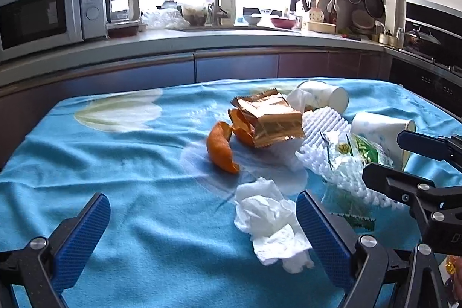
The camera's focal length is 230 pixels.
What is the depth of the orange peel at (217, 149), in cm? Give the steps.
Physical size ≈ 2.3 cm
Edges: (207, 151), (230, 147)
Apparent size = √((230 − 207)² + (151 − 147)²) = 23 px
Distance = focal length × physical size / apparent size = 230 × 2.3 / 23 = 23.0 cm
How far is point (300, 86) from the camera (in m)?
0.373
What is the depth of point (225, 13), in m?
1.140
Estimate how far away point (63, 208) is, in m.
0.179
